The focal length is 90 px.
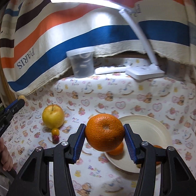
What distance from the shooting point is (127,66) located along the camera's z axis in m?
0.32

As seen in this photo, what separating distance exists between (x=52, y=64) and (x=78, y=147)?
1.032 ft

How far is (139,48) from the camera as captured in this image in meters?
0.29

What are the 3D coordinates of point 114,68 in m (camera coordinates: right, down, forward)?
(0.058, -0.106, 0.323)

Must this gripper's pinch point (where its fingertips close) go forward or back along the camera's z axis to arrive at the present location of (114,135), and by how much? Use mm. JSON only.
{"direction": "back", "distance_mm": 32}

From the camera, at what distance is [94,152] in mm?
216

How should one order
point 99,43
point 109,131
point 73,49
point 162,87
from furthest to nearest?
1. point 73,49
2. point 99,43
3. point 162,87
4. point 109,131

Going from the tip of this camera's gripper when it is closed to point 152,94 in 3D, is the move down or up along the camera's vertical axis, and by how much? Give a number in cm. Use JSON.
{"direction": "up", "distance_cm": 5.4}

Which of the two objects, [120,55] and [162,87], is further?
[120,55]

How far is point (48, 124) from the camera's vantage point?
0.912ft

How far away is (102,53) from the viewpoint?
299 millimetres

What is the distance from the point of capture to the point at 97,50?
304mm

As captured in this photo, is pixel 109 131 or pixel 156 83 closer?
pixel 109 131

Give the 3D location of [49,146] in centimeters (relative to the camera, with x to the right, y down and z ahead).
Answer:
(-16.1, 15.2, 24.0)

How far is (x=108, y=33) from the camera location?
0.25 m

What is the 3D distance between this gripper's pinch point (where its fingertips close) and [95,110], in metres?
0.23

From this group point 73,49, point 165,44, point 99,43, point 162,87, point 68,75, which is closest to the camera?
point 165,44

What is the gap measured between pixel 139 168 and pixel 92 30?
43.1 centimetres

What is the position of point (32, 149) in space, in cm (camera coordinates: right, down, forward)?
(-22.9, 17.1, 21.8)

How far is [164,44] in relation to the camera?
174mm

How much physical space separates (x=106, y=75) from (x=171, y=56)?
0.22 meters

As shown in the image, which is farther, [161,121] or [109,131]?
[161,121]

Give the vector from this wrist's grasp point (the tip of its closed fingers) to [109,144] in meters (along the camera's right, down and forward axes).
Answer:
(0.002, 0.009, -0.034)

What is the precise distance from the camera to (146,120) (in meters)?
0.27

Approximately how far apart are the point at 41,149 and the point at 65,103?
338 mm

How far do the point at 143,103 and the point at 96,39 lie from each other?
273 millimetres

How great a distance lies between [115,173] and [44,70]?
15.73 inches
